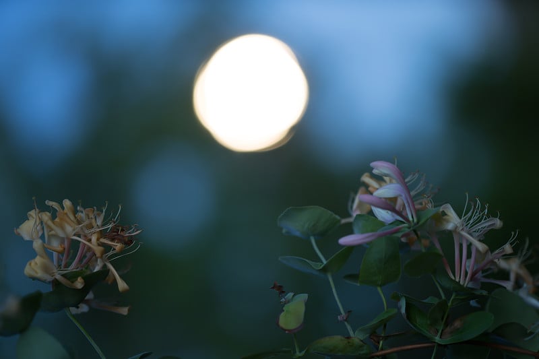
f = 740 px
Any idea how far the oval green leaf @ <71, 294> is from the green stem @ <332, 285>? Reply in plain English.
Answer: Estimated: 141 millimetres.
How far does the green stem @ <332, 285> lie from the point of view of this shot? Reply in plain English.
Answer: Roughly 412 millimetres.
